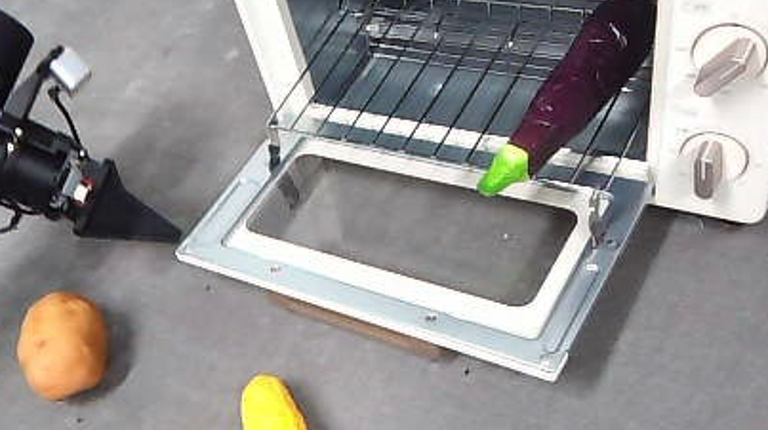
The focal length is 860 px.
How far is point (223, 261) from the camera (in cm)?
62.0
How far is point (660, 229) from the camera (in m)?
0.581
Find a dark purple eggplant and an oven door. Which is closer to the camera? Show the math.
Dark purple eggplant: pixel (580, 80), depth ≈ 51.9 cm
Oven door: pixel (412, 244), depth ≈ 63.7 cm
Compare the depths: 51.9 < 63.7
Answer: dark purple eggplant
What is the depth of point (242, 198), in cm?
65.3
